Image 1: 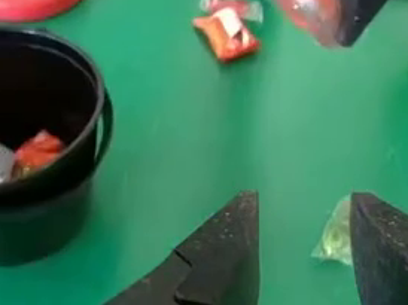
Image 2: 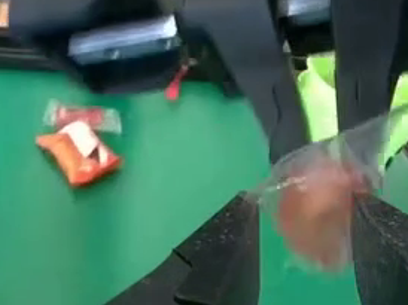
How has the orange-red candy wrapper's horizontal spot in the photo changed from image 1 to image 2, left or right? left
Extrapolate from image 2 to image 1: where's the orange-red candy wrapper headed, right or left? right
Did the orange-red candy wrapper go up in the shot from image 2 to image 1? yes
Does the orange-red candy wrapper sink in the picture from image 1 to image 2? yes
